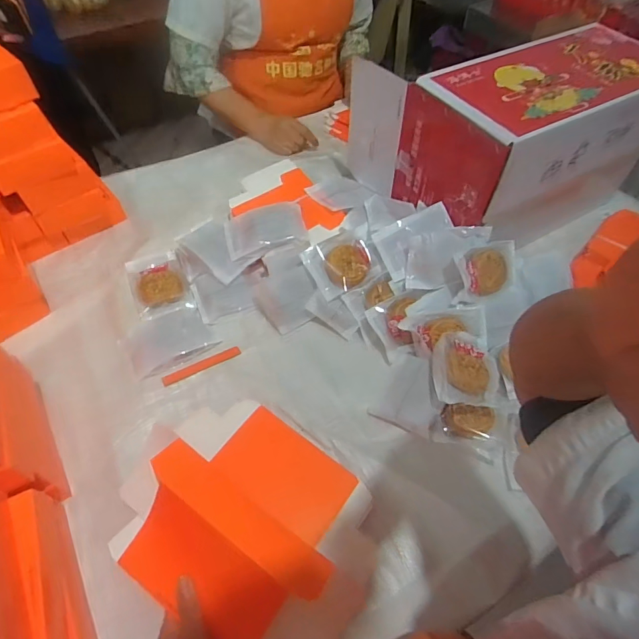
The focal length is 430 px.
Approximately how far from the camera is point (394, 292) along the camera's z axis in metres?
0.686

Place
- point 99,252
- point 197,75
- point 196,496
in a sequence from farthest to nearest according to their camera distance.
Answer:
point 197,75 > point 99,252 > point 196,496

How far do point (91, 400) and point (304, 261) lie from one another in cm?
36.9

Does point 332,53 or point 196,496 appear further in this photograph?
point 332,53

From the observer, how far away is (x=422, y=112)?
64.7 cm

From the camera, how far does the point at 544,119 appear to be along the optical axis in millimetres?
562

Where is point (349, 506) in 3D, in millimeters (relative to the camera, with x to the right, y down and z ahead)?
(37, 227, 517)

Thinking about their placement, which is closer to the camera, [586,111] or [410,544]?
[410,544]

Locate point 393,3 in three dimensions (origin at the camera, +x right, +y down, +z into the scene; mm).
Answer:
(348, -1493, 2012)

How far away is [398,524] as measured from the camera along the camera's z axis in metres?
0.522

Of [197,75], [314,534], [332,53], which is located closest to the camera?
[314,534]

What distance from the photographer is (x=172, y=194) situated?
0.866 meters

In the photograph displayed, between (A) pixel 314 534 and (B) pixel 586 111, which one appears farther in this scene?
(B) pixel 586 111

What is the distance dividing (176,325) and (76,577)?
34.1cm

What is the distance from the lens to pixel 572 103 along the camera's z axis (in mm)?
587

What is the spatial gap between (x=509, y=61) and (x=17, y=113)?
740 millimetres

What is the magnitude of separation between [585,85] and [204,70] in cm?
74.5

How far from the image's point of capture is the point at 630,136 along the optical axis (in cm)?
64.8

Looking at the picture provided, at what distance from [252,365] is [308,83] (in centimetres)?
77.6

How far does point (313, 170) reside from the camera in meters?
0.903

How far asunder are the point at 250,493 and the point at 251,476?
2.0 centimetres

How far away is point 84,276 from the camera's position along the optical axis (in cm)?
74.4

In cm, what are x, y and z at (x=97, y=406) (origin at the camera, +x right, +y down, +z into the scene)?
(-30.9, 12.2, 59.6)
